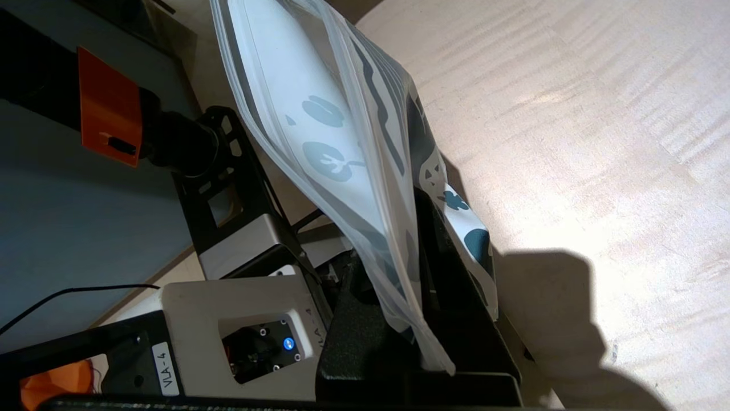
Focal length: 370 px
Could you figure out which of the surface at 690,271 and the surface at 149,220 is farther away?
surface at 149,220
is the surface at 627,243 further away than 9.4 cm from cam
(yes/no)
yes
How far back from the lens is the surface at 550,385 (cm)? No need to be exact. Number only.
22
